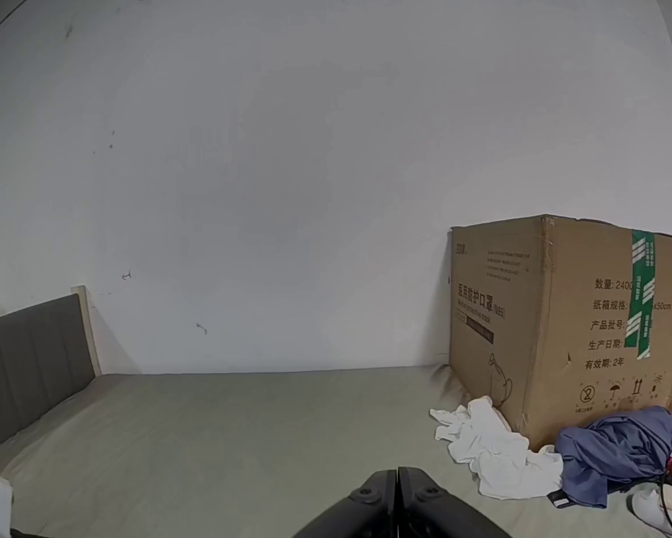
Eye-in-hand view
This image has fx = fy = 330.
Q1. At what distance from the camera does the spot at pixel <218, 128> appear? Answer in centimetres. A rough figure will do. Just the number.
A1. 113

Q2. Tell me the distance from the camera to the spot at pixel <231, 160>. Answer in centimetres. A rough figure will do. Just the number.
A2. 113

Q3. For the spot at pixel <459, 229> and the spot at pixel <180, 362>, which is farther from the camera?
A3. spot at pixel <180, 362>

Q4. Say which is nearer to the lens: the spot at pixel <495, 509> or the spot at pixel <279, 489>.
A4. spot at pixel <495, 509>

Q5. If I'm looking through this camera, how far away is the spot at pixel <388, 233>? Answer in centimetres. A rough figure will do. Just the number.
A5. 111

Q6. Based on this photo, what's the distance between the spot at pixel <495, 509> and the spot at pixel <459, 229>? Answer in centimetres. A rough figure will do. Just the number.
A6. 83

